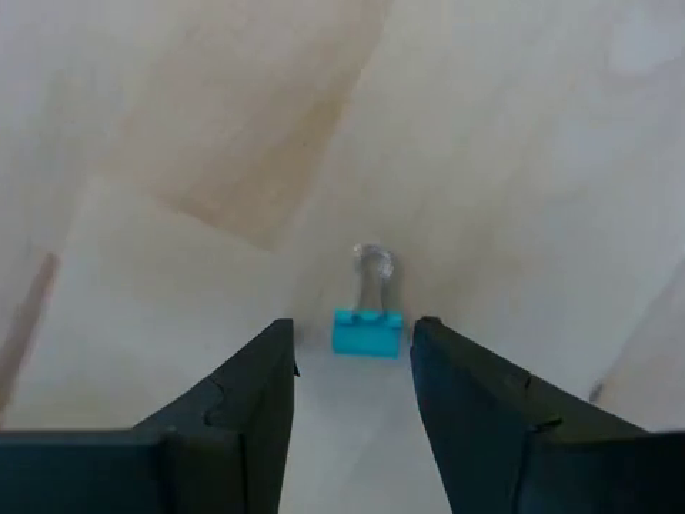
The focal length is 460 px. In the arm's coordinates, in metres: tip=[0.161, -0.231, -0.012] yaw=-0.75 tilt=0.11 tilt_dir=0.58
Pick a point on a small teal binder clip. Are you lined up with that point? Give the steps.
Small teal binder clip: pixel (367, 329)
Where the gripper would land: (361, 341)
Error right in the picture ≈ 0.001 m
Error up in the picture ≈ 0.004 m
Picture right, in the arm's axes = (cos(yaw), sin(yaw)) = (cos(-0.75), sin(-0.75)) = (0.732, -0.682)
Picture up, in the arm's axes = (-sin(yaw), cos(yaw)) = (0.682, 0.732)
Move = error right × picture right + error up × picture up = 0.001 × (0.732, -0.682) + 0.004 × (0.682, 0.732) = (0.003, 0.002) m
Target = tip + move = (0.161, -0.231) + (0.003, 0.002) = (0.164, -0.229) m
Distance to move = √(0.003² + 0.002²) = 0.004 m
Lined up (within 0.02 m)? 0.004 < 0.02, so yes
